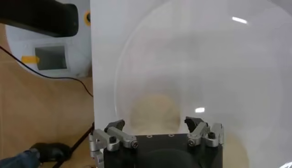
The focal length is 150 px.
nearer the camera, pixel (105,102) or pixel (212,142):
pixel (212,142)
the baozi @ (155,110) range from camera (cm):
24.2
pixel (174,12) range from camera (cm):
23.2
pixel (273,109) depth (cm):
23.9
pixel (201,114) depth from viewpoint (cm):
24.7
